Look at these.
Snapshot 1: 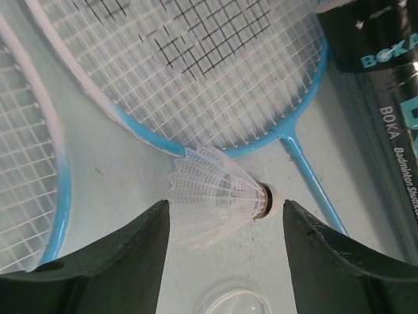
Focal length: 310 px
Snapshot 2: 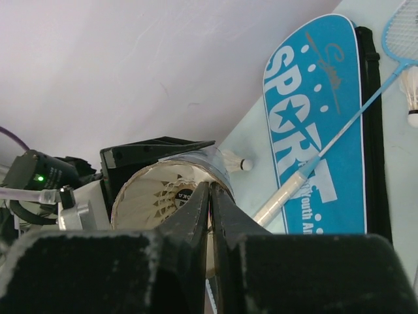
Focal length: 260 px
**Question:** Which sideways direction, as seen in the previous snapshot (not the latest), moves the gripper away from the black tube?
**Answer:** Left.

